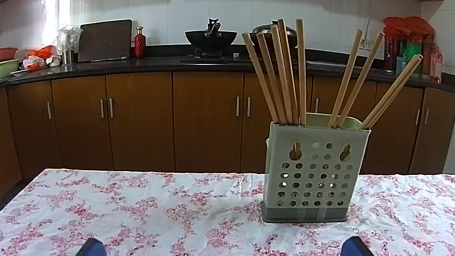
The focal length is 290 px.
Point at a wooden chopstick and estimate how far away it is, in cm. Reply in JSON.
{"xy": [255, 60], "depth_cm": 27.5}
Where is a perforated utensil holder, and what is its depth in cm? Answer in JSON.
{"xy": [312, 162], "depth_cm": 34.6}
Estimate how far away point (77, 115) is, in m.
1.47
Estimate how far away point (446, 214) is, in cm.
38.9
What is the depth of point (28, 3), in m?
1.65
